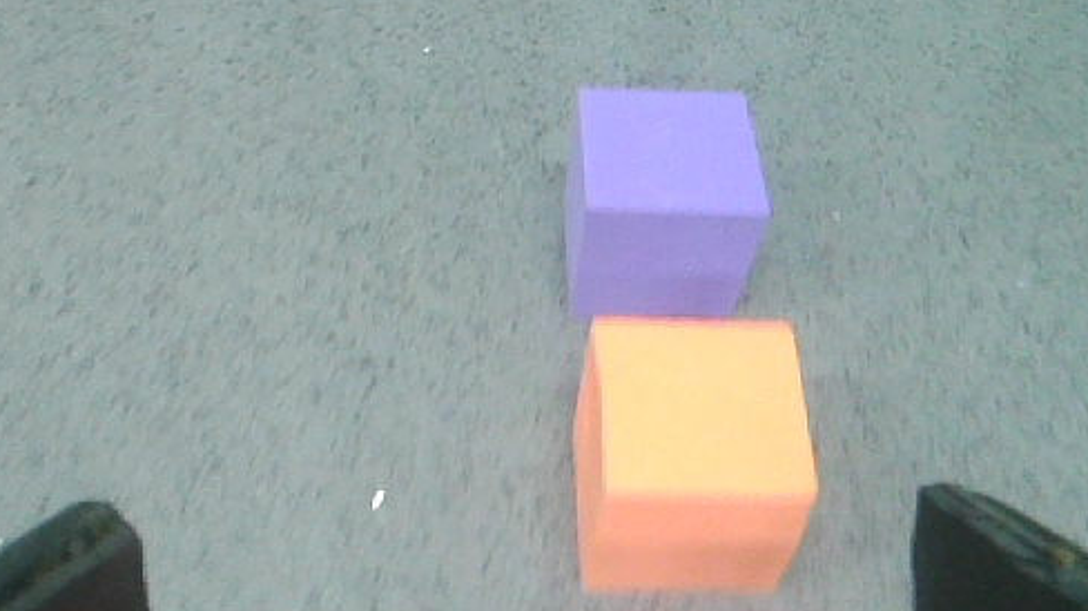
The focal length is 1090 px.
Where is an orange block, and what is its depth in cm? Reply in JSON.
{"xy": [694, 462], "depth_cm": 29.2}
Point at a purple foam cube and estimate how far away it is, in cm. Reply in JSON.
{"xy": [669, 210], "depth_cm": 35.5}
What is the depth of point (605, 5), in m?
0.517
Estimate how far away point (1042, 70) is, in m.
0.508
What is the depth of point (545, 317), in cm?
39.9
